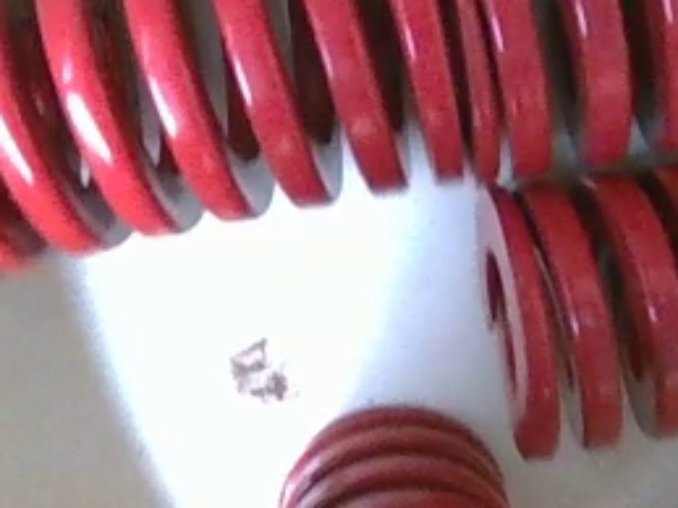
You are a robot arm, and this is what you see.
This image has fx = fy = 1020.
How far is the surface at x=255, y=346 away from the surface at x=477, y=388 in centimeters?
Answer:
approx. 2.8 cm
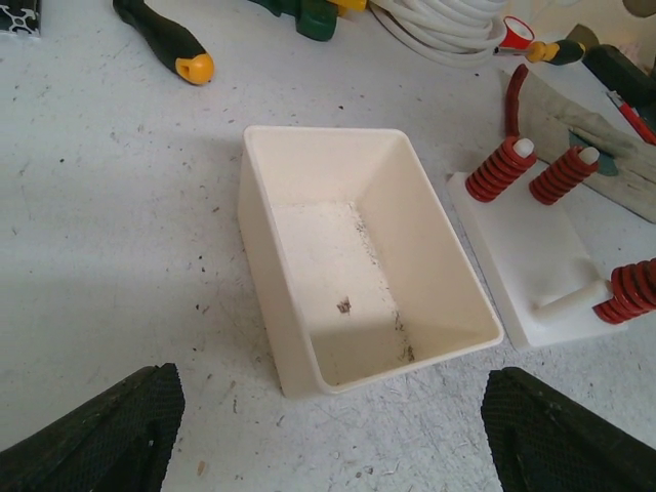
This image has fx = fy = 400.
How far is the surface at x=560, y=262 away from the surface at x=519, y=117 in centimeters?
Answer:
approx. 20.1 cm
